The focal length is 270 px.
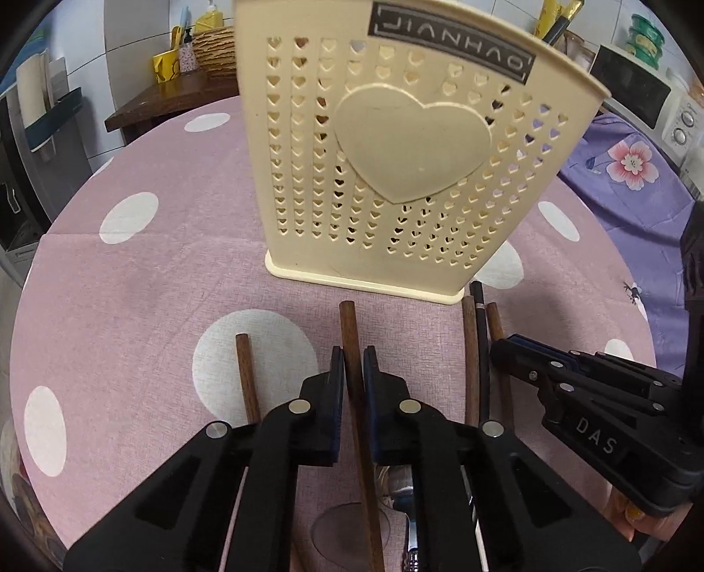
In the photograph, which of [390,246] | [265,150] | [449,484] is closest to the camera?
[449,484]

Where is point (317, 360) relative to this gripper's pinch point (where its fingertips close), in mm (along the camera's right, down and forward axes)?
(-18, 6, 10)

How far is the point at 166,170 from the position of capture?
22.3 centimetres

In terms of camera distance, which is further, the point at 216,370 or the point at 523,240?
the point at 523,240

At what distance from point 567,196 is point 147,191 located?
57.6 centimetres

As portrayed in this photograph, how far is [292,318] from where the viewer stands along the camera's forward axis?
0.501 ft

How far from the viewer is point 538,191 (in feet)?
0.31

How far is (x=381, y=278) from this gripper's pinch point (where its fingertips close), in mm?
53

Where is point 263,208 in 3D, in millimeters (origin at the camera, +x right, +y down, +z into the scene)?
(-44, -38, 127)

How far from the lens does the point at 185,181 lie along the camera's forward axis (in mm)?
214

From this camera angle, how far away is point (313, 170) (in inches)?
4.09

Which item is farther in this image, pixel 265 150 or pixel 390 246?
pixel 390 246

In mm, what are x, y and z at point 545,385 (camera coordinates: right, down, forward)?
(88, 46, 94)

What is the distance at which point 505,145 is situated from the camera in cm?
8.1

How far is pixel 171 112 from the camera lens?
0.41 m

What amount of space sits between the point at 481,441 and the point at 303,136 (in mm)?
118

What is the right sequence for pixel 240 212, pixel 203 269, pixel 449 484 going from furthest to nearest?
pixel 240 212 → pixel 203 269 → pixel 449 484

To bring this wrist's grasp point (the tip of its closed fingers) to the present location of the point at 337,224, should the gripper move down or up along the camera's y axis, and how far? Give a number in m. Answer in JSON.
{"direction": "up", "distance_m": 0.064}

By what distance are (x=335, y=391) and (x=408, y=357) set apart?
70mm

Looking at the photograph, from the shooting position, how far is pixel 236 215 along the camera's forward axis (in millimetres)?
194

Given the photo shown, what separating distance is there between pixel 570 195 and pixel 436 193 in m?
0.42

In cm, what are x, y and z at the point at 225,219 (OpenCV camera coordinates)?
(-9.8, -5.0, 19.0)

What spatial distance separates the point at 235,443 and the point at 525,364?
13.7 cm

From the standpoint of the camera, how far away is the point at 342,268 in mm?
159

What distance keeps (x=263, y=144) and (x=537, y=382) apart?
168 mm

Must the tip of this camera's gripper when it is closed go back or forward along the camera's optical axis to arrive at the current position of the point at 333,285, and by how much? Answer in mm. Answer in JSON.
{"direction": "forward", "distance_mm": 37}
